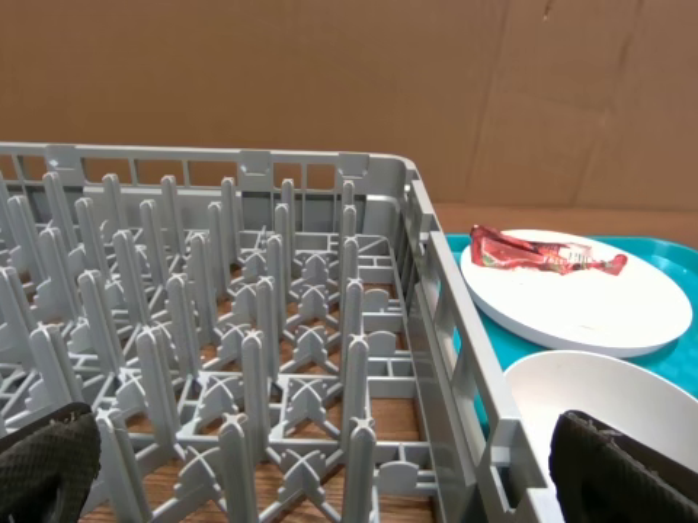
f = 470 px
Distance from the claw tips to the pale round bowl @ [563, 379] is estimated at 10.0 inches.
Moving straight along its axis, the tool tip reaches the level of the red wrapper @ [502, 252] after 13.2 inches.
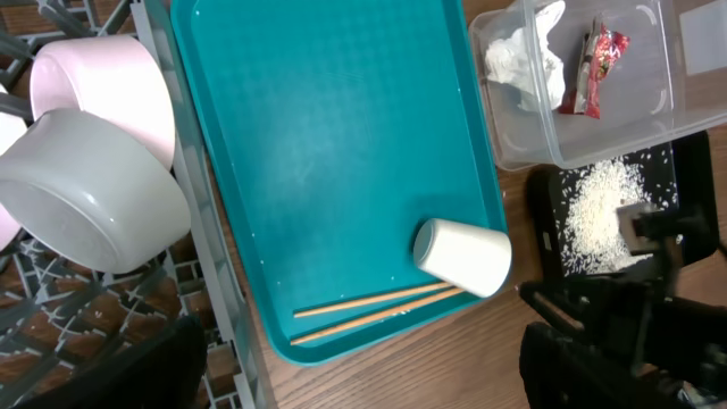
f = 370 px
Distance from the claw tips to the thin wooden chopstick @ [443, 295] is estimated at 14.6 inches.
Moving straight along its axis, the tool tip reaches the level of the white cup @ [462, 251] after 9.9 inches.
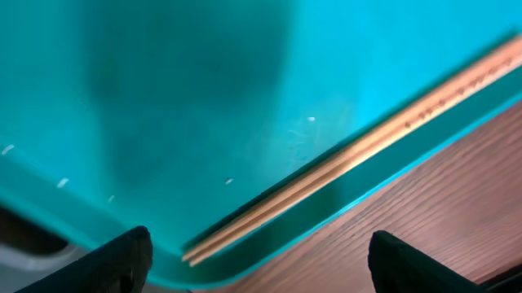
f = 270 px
Distance from the claw tips to the chopstick @ [499, 63] is estimated at 6.4 inches.
